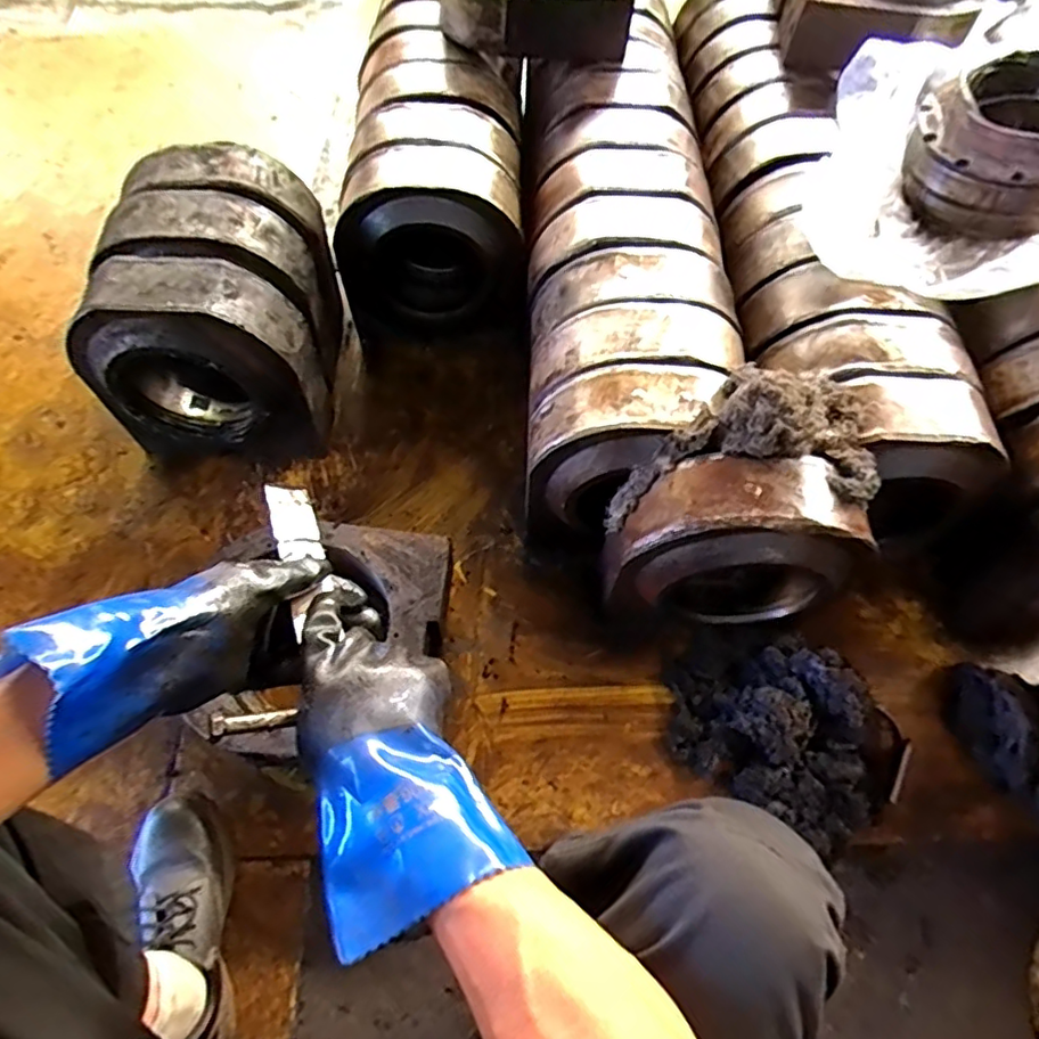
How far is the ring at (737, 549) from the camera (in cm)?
81.4
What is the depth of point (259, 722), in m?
0.42
